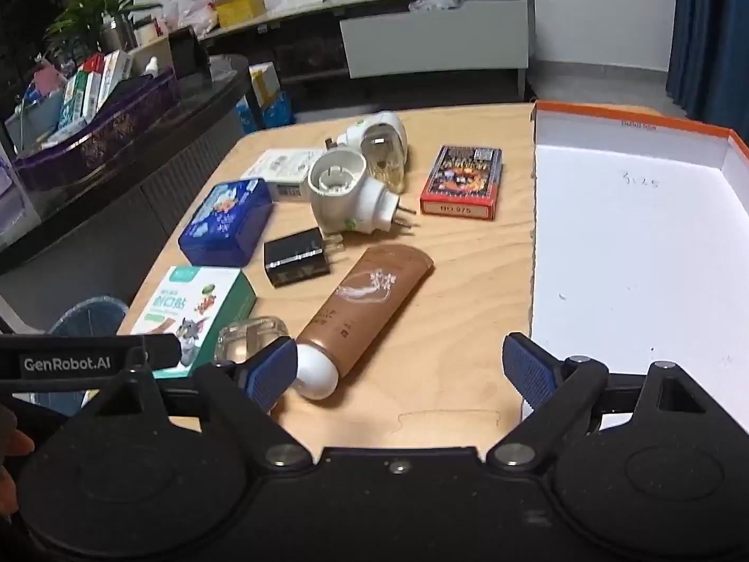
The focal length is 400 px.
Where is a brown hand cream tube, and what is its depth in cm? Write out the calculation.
Location: (384, 277)
Endpoints: (329, 297), (377, 334)
Apparent size = √((377 - 329)² + (334 - 297)²) = 61 px
Real size ≈ 3.6 cm
Distance from the camera = focal length × real size / apparent size = 400 × 3.6 / 61 = 23.6 cm
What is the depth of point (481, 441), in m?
0.18
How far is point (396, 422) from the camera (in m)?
0.19
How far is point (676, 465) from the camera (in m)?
0.04
